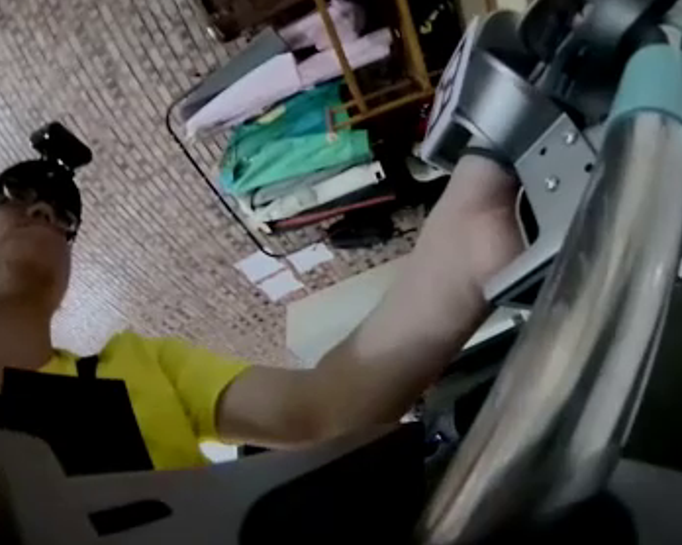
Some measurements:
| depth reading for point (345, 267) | 2.33 m |
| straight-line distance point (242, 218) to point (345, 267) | 0.87 m |
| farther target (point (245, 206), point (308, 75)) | point (245, 206) |
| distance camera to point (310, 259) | 2.24 m |
